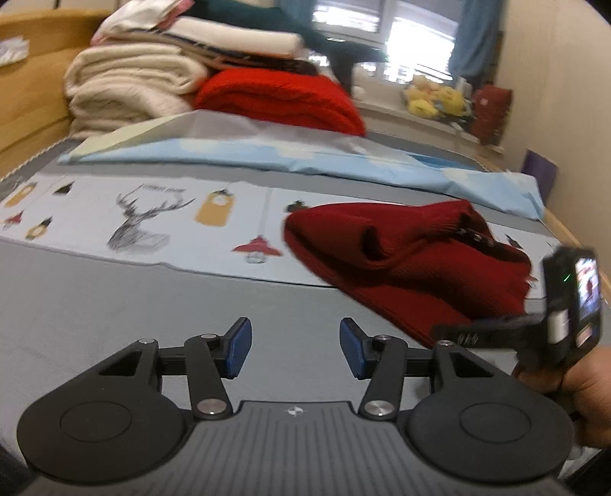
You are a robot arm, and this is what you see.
The camera's distance to point [125, 97] comes out to 27.3 in.
Point [105, 329] appears at a camera distance of 12.0 in.
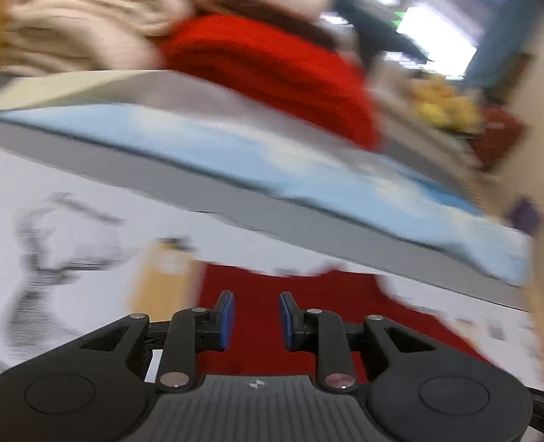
The camera's distance to point [86, 120] comes out to 16.6 in.
Point [194, 165] appears at a camera distance of 18.2 in.
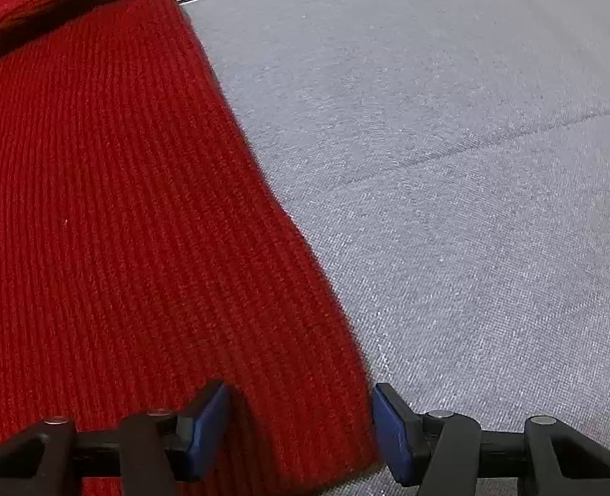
The camera's distance to point [42, 243] comes out to 7.7 in.
Point [124, 391] appears at a camera distance of 5.7 in.
